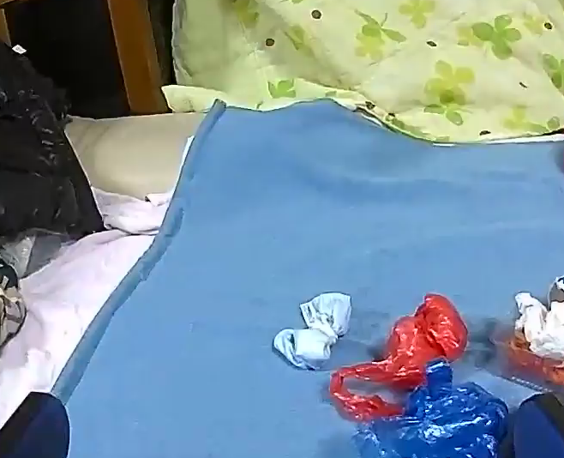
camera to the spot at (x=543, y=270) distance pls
0.480 m
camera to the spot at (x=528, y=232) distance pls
0.546 m
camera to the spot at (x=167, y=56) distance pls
1.116 m
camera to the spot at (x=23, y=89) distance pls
0.827 m
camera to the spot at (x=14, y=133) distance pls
0.731 m
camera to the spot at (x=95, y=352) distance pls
0.472 m
